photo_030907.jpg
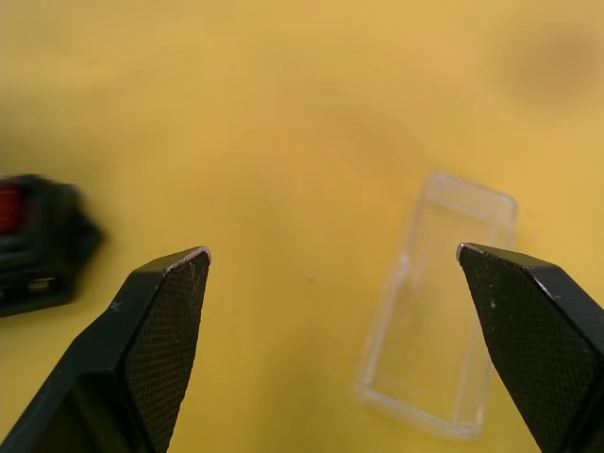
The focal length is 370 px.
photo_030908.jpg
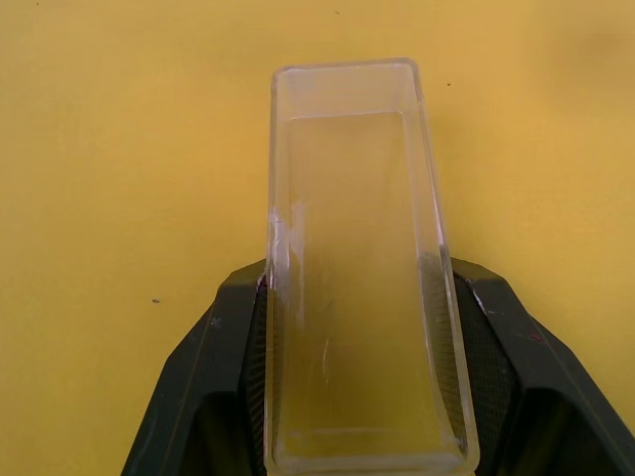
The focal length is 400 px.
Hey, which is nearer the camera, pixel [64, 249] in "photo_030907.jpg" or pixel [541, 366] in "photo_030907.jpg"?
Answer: pixel [541, 366] in "photo_030907.jpg"
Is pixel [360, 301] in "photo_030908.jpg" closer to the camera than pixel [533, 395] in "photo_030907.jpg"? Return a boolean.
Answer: False
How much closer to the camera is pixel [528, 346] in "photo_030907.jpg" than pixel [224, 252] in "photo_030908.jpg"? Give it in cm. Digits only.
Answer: 3.2
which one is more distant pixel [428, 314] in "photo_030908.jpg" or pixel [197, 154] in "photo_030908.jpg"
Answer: pixel [197, 154] in "photo_030908.jpg"
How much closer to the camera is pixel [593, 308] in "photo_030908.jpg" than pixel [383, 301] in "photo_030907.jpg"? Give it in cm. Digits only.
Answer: 4.5
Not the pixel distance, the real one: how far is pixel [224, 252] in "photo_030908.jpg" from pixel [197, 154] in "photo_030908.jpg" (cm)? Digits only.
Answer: 3.2
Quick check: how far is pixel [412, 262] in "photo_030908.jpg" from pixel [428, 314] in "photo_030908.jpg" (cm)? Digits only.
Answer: 1.4
